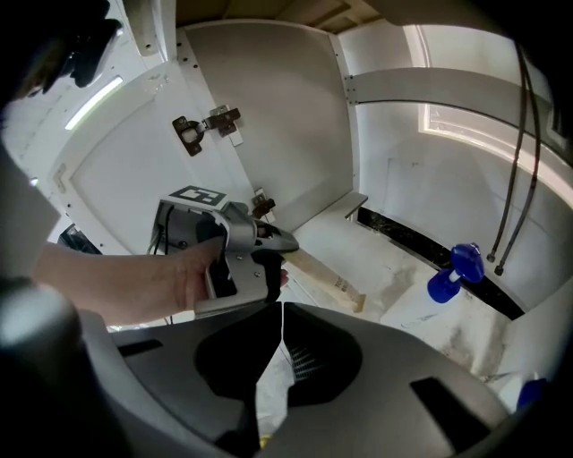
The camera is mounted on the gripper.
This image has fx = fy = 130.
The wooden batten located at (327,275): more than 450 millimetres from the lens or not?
no
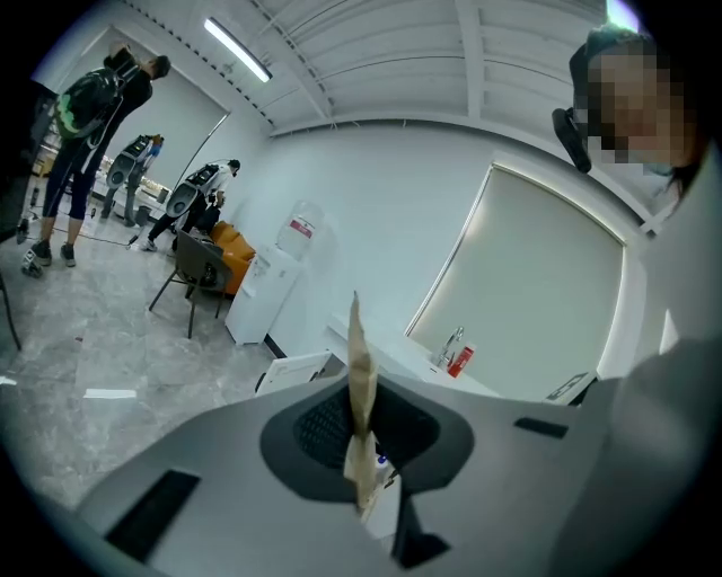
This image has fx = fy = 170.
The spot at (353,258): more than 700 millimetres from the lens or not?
yes
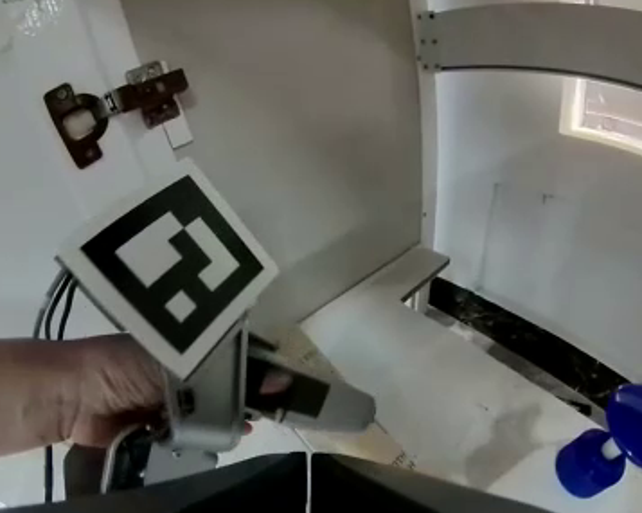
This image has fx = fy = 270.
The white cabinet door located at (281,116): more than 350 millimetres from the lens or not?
no
